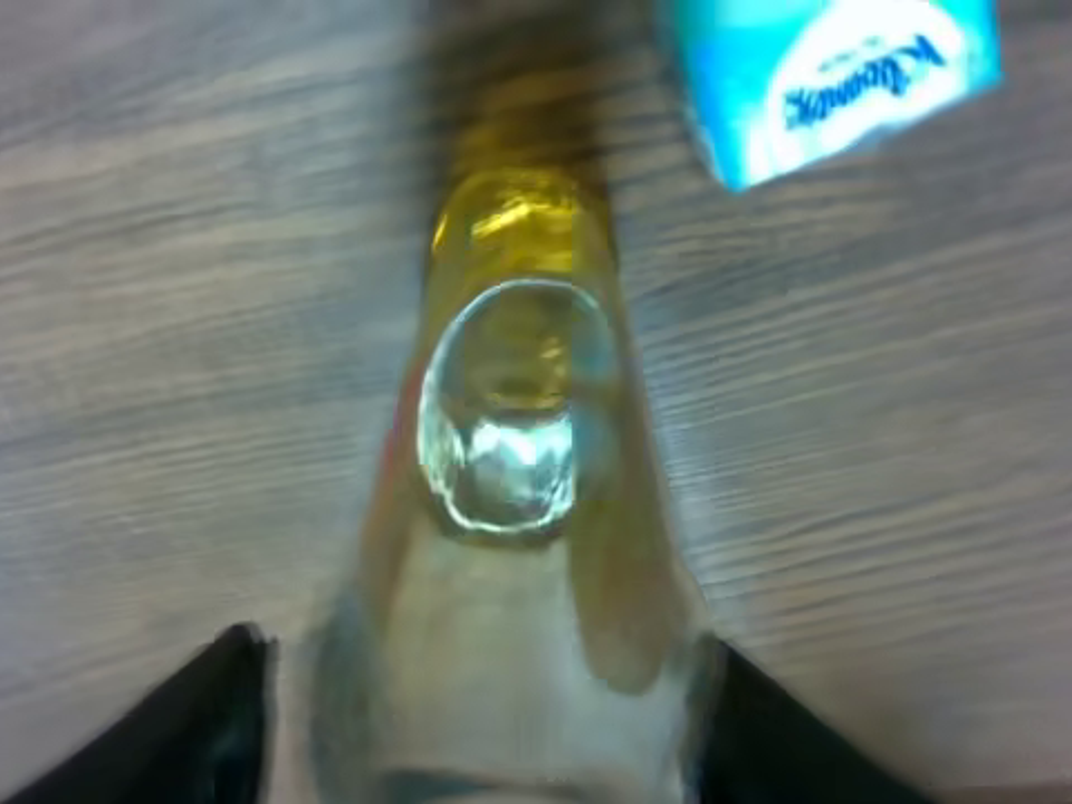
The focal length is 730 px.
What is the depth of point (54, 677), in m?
0.287
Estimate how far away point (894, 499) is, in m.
0.221
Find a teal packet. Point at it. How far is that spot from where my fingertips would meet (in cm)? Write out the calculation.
Where the fingertips would meet: pixel (492, 664), depth: about 9.5 cm
Teal packet: pixel (809, 74), depth: about 13.2 cm
Forward = object depth - fingertip depth = 13.2 - 9.5 = 3.7 cm
Right of the fingertips: about 5.8 cm
Down from the fingertips: about -9.4 cm
Total distance = sqrt(forward^2 + right^2 + down^2) = sqrt(3.7^2 + 5.8^2 + (-9.4)^2) = 11.6 cm
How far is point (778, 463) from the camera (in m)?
0.214
